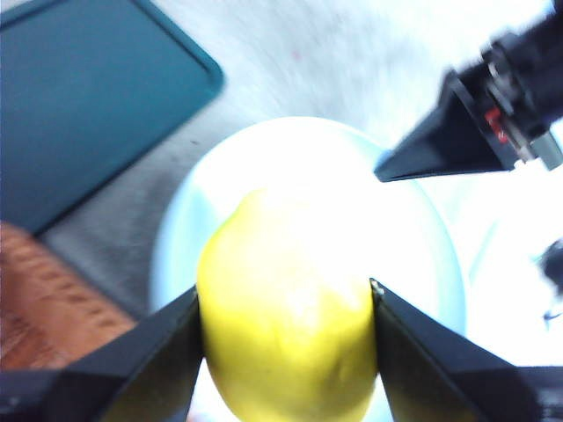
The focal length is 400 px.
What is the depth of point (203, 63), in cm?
38.4
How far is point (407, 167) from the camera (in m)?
0.256
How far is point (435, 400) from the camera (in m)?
0.083
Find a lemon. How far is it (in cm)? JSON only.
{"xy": [284, 290], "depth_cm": 9.9}
